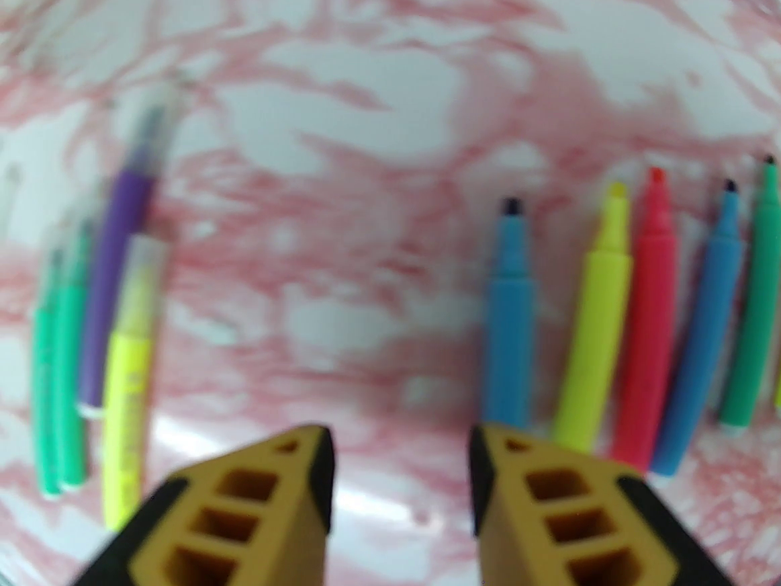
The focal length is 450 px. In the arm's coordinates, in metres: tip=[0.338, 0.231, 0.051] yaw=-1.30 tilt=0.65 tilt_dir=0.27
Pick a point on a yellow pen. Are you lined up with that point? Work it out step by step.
Yellow pen: pixel (604, 291)
Spot straight below the gripper: (410, 404)
Gap right in the picture ≈ 0.062 m
Gap up in the picture ≈ 0.036 m
Picture right, in the arm's axes = (cos(yaw), sin(yaw)) = (cos(-1.30), sin(-1.30)) = (0.267, -0.964)
Picture up, in the arm's axes = (-sin(yaw), cos(yaw)) = (0.964, 0.267)
Move = gap right × picture right + gap up × picture up = 0.062 × (0.267, -0.964) + 0.036 × (0.964, 0.267) = (0.051, -0.050) m
New position = tip + move = (0.338, 0.231) + (0.051, -0.050) = (0.389, 0.181) m
Distance to move = √(0.051² + (-0.050)²) = 0.071 m
Lined up (within 0.02 m)? 0.071 ≥ 0.02, so no
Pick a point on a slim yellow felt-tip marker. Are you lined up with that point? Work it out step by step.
Slim yellow felt-tip marker: pixel (129, 351)
Spot straight below the gripper: (410, 404)
Gap right in the picture ≈ -0.098 m
Gap up in the picture ≈ 0.015 m
Picture right, in the arm's axes = (cos(yaw), sin(yaw)) = (cos(-1.30), sin(-1.30)) = (0.267, -0.964)
Picture up, in the arm's axes = (-sin(yaw), cos(yaw)) = (0.964, 0.267)
Move = gap right × picture right + gap up × picture up = -0.098 × (0.267, -0.964) + 0.015 × (0.964, 0.267) = (-0.012, 0.098) m
New position = tip + move = (0.338, 0.231) + (-0.012, 0.098) = (0.326, 0.329) m
Distance to move = √((-0.012)² + 0.098²) = 0.099 m
Lined up (within 0.02 m)? 0.099 ≥ 0.02, so no
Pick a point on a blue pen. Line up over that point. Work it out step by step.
Blue pen: pixel (723, 258)
Spot straight below the gripper: (410, 404)
Gap right in the picture ≈ 0.116 m
Gap up in the picture ≈ 0.045 m
Picture right, in the arm's axes = (cos(yaw), sin(yaw)) = (cos(-1.30), sin(-1.30)) = (0.267, -0.964)
Picture up, in the arm's axes = (-sin(yaw), cos(yaw)) = (0.964, 0.267)
Move = gap right × picture right + gap up × picture up = 0.116 × (0.267, -0.964) + 0.045 × (0.964, 0.267) = (0.074, -0.100) m
New position = tip + move = (0.338, 0.231) + (0.074, -0.100) = (0.412, 0.131) m
Distance to move = √(0.074² + (-0.100)²) = 0.124 m
Lined up to begin with (within 0.02 m)? 0.124 ≥ 0.02, so no
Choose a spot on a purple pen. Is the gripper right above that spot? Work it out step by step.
Purple pen: pixel (135, 181)
Spot straight below the gripper: (410, 404)
Gap right in the picture ≈ -0.097 m
Gap up in the picture ≈ 0.075 m
Picture right, in the arm's axes = (cos(yaw), sin(yaw)) = (cos(-1.30), sin(-1.30)) = (0.267, -0.964)
Picture up, in the arm's axes = (-sin(yaw), cos(yaw)) = (0.964, 0.267)
Move = gap right × picture right + gap up × picture up = -0.097 × (0.267, -0.964) + 0.075 × (0.964, 0.267) = (0.046, 0.114) m
New position = tip + move = (0.338, 0.231) + (0.046, 0.114) = (0.384, 0.345) m
Distance to move = √(0.046² + 0.114²) = 0.123 m
Lined up (within 0.02 m)? 0.123 ≥ 0.02, so no
